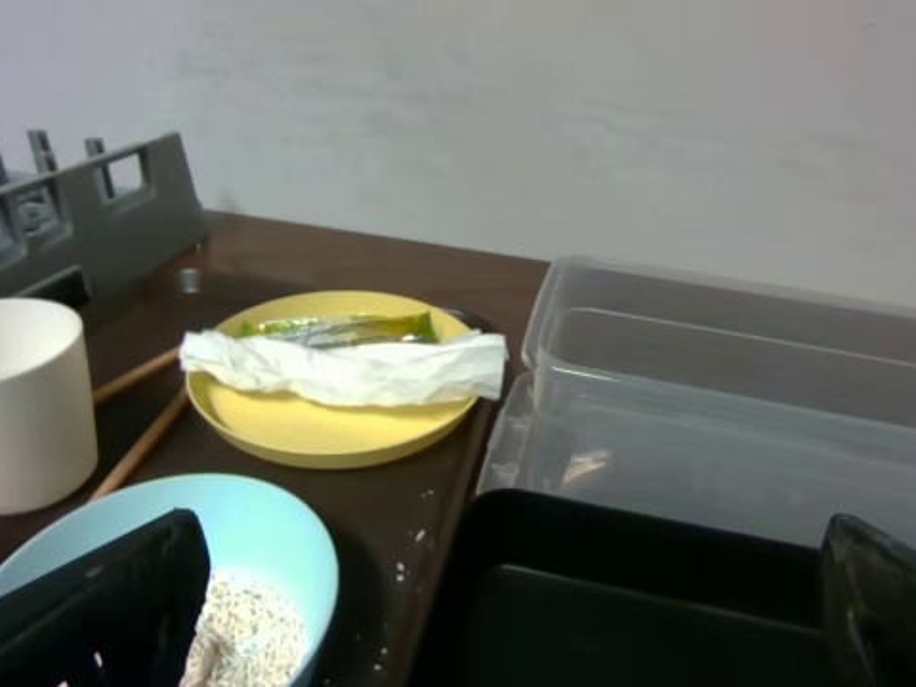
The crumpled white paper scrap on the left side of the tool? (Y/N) Y
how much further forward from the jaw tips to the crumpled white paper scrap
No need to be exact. 27 cm
